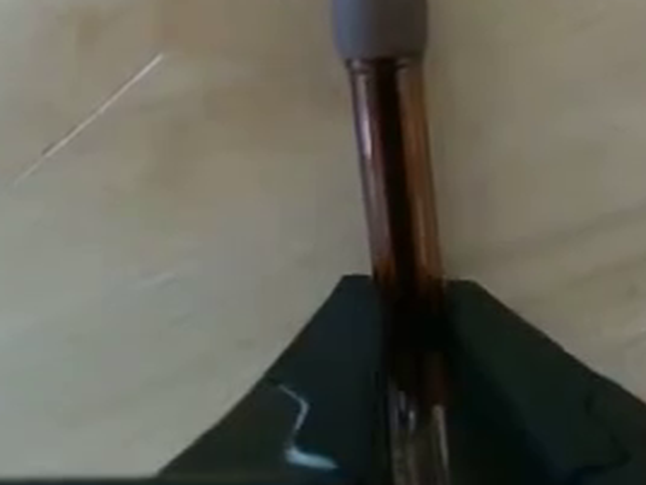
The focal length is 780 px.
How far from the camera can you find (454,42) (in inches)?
4.12

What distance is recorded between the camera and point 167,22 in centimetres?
10.5

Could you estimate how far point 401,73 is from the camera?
10.2 cm

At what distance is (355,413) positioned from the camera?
69 millimetres

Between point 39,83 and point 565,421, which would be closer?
point 565,421

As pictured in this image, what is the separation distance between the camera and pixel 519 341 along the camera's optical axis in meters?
0.084

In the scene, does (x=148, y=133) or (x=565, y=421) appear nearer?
(x=565, y=421)

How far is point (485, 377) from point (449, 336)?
1.2cm

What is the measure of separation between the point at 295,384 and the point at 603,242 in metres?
0.060

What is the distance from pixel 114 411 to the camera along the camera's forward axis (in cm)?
12.5

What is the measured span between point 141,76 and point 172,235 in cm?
2.3

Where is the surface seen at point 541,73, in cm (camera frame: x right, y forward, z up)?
(3.0, 10.6, 2.3)

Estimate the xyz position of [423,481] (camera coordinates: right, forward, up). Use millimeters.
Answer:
(14, 109, -32)

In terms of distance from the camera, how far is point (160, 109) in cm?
10.9

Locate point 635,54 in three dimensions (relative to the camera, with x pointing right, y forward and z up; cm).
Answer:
(4.3, 10.4, 2.6)

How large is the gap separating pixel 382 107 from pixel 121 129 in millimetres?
37

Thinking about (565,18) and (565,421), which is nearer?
(565,421)

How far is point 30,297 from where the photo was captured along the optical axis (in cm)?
11.9

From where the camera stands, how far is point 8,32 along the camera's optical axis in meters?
0.106

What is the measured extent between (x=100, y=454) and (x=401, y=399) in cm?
5.4

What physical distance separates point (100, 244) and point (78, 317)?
0.012m
